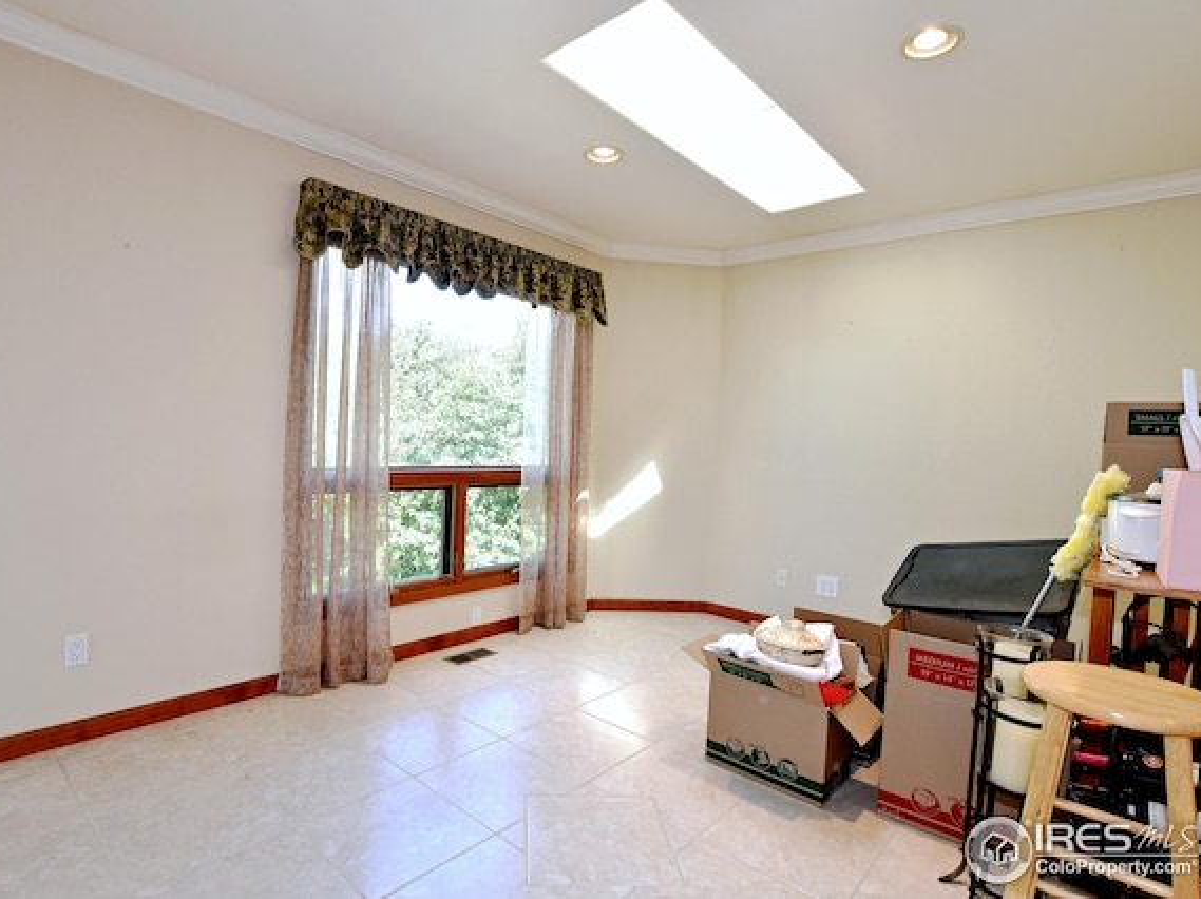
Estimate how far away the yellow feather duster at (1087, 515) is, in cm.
164.0
